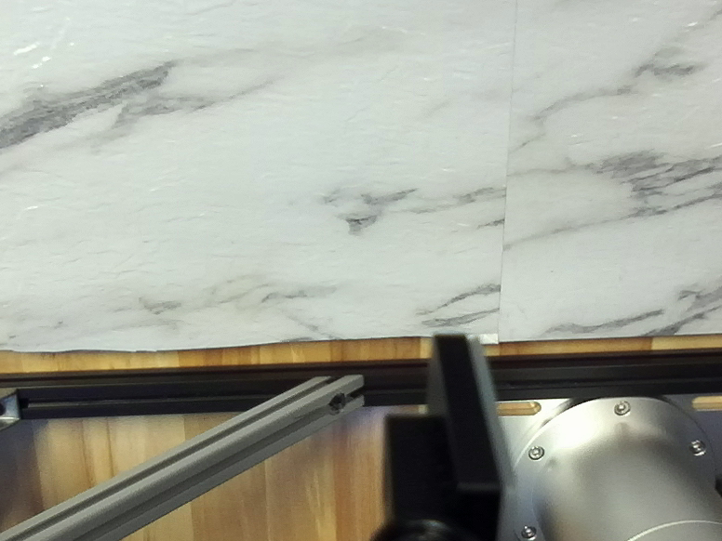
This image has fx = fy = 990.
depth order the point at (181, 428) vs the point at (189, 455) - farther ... the point at (181, 428)
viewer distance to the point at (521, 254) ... 53.3 cm
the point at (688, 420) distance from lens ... 56.7 cm
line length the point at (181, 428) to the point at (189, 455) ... 9.9 cm
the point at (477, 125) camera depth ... 50.7 cm
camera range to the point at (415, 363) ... 54.9 cm
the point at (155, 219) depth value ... 50.8 cm
